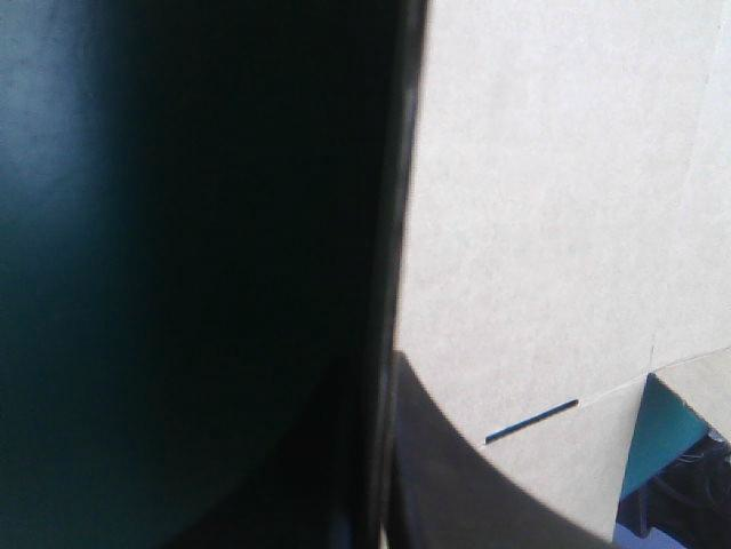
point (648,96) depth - 0.227 meters.
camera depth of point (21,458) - 0.108 meters.
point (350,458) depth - 0.080 meters.
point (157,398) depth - 0.122 meters.
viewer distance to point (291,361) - 0.142 meters.
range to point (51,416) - 0.110 meters.
